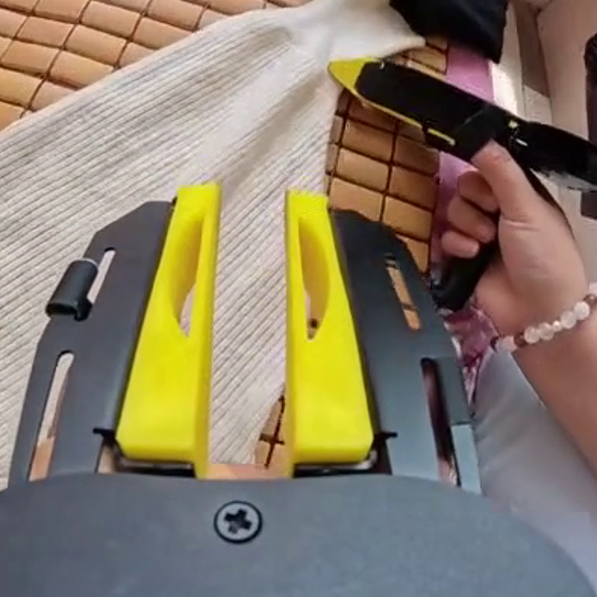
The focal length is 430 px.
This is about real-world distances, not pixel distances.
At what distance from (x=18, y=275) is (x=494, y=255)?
291 mm

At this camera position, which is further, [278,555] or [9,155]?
[9,155]

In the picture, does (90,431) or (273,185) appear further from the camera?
(273,185)

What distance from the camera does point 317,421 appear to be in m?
0.072

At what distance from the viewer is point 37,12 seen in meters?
0.219

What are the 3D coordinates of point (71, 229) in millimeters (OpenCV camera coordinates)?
(-132, -35, 225)

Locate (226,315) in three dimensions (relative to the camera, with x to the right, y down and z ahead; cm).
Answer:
(-4.2, 1.1, 25.0)

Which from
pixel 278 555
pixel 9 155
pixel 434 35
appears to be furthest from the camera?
pixel 434 35

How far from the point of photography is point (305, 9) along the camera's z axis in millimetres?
274

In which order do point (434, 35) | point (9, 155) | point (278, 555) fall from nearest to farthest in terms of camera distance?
point (278, 555)
point (9, 155)
point (434, 35)

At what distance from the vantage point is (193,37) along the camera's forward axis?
24.3cm

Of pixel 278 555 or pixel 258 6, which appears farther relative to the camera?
pixel 258 6

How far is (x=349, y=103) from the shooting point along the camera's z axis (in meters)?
0.290

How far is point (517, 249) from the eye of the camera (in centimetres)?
23.2

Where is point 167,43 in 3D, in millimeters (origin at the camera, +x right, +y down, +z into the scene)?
(-90, -172, 246)

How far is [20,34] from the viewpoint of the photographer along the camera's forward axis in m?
0.216

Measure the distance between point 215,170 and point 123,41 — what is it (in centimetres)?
11.8

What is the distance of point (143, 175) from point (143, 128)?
0.103 ft

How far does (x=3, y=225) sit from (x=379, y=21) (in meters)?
0.338

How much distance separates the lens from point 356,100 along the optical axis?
292mm

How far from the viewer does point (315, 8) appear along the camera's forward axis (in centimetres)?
27.9

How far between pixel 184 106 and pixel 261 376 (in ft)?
0.572
